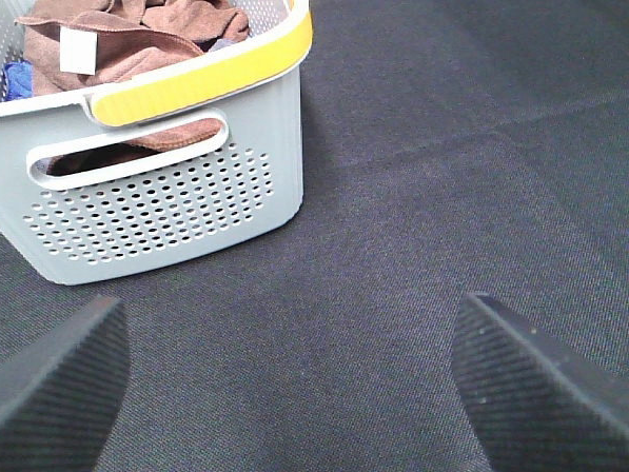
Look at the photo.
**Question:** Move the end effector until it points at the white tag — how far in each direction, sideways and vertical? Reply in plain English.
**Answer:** Aiming the tool tip at the white tag without moving forward requires 16.2 cm left and 3.3 cm up.

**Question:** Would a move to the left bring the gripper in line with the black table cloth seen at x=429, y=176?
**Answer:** no

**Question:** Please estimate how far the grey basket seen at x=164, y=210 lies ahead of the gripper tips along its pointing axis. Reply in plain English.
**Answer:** The approach-axis offset between the TCP and the grey basket is 24.4 cm.

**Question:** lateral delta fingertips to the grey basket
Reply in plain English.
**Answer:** The side offset from the fingertips to the grey basket works out to 8.6 cm left.

